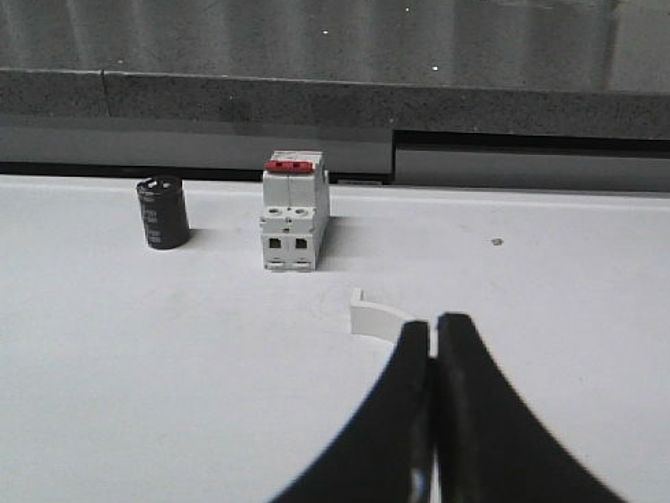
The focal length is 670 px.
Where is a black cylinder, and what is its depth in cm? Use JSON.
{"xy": [159, 193], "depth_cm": 47.1}
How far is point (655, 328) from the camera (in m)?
0.43
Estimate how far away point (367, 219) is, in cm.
53.9
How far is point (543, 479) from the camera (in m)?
0.07
